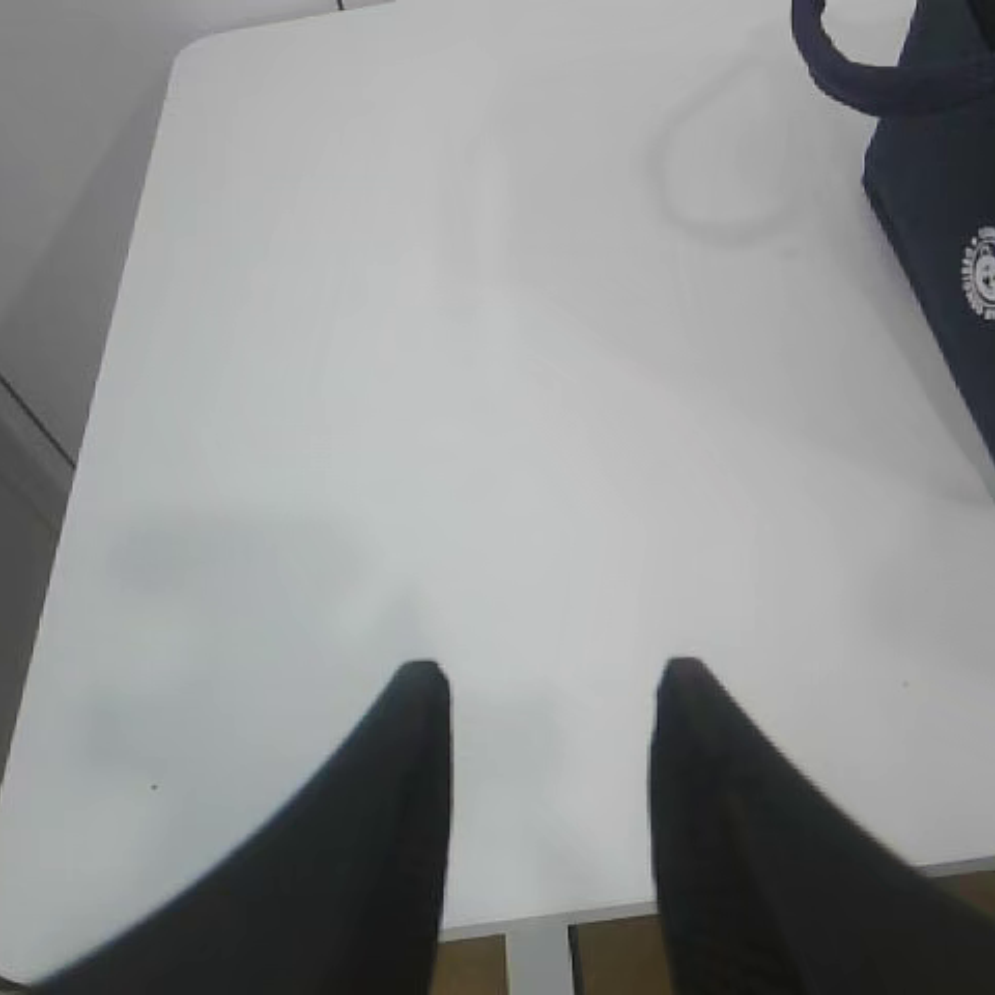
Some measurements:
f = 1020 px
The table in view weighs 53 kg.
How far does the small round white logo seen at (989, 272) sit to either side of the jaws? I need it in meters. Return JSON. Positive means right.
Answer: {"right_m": 0.169}
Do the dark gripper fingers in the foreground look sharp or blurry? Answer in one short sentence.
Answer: The gripper fingers look blurry.
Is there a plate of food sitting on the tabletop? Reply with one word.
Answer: No
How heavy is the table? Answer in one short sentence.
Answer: The table weighs 53 kg.
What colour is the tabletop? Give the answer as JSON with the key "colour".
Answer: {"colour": "white"}
